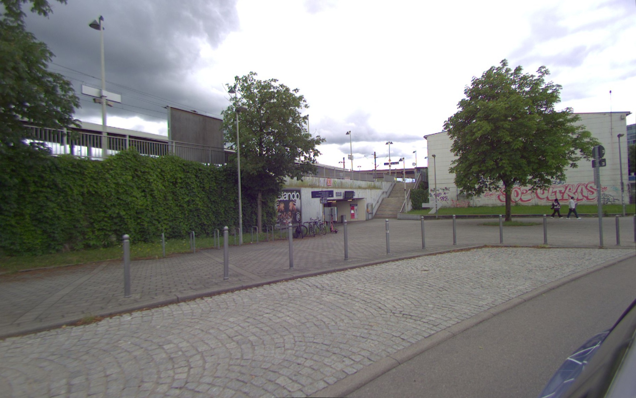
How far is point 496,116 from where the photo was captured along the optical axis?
21.6m

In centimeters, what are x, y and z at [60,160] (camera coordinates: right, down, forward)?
(-894, -120, 1161)

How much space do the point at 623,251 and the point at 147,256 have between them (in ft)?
45.7

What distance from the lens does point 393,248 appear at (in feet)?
31.7

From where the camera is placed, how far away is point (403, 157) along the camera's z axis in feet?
121

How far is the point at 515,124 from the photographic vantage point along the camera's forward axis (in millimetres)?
20853

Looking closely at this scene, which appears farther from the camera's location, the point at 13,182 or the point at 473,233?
the point at 473,233

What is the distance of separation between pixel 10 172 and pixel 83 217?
263 centimetres

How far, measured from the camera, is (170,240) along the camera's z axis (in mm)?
15058

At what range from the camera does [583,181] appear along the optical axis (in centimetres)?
3297

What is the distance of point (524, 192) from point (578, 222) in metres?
16.2

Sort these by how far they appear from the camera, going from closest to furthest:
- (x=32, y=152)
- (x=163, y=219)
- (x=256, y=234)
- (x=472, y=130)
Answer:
(x=32, y=152) → (x=163, y=219) → (x=256, y=234) → (x=472, y=130)

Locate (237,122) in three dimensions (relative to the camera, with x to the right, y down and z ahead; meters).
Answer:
(-3.55, -3.21, 15.21)

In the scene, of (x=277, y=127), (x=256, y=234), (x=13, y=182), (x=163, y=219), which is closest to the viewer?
(x=13, y=182)

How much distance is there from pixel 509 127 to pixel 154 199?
837 inches

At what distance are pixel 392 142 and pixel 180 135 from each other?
123 ft

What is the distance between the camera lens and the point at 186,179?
1602cm

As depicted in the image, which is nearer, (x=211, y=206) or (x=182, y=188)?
(x=182, y=188)

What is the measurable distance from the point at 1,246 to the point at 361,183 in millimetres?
34754

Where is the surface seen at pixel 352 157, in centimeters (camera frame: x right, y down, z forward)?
(483, -458, 4133)

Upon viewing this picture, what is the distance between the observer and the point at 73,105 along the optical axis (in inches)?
350

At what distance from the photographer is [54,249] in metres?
11.3

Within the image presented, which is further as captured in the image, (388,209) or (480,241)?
(388,209)
